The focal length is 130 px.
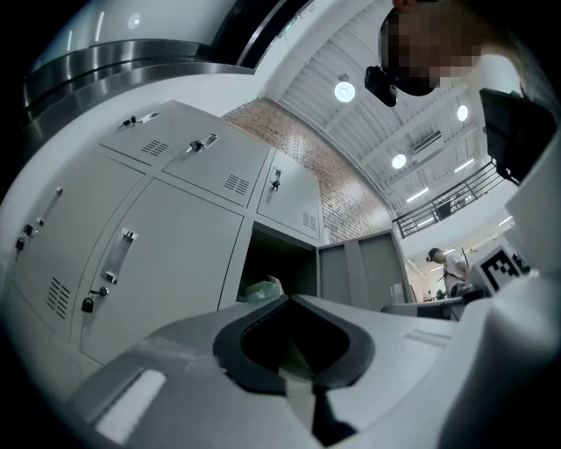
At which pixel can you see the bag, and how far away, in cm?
(262, 288), 38.0 cm

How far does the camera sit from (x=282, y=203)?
1.505 feet

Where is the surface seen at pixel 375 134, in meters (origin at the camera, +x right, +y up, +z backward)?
(2.921, 2.875, -3.150)

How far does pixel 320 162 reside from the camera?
6.652 feet

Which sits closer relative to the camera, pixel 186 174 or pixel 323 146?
pixel 186 174

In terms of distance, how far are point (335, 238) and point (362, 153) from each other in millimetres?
4070

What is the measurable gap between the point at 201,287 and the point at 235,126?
67.2cm

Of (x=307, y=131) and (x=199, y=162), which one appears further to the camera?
(x=307, y=131)

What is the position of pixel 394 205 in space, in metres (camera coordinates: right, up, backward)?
(4.747, 0.871, -4.626)

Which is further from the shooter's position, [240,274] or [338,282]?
[338,282]

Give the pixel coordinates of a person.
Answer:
(450, 268)

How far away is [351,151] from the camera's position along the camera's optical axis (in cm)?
366.5

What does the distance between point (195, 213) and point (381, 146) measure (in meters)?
5.281

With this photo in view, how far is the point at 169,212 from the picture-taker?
0.242m

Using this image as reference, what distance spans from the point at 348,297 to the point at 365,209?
253.4cm

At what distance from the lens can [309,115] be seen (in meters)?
3.035

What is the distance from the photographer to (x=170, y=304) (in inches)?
6.87

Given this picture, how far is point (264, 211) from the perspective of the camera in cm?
39.7

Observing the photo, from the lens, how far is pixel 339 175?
2285mm
